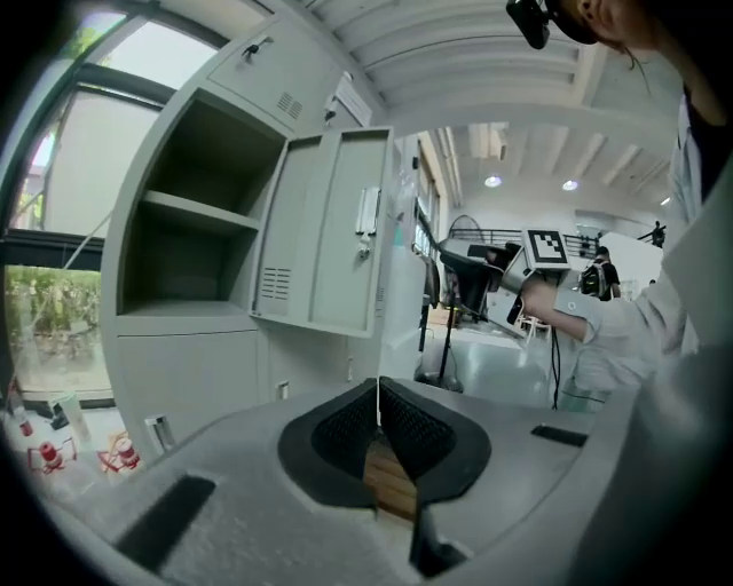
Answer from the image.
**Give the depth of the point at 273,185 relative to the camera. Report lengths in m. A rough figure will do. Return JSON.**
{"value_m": 0.31}

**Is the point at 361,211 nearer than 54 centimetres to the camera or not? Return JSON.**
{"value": true}

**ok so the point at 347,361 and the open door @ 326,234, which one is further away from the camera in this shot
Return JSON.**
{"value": "point at 347,361"}

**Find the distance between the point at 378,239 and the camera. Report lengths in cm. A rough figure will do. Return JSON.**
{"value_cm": 28}

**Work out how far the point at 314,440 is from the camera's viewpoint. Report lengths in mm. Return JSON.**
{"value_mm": 53}

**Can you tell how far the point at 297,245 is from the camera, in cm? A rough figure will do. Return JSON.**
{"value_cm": 31}

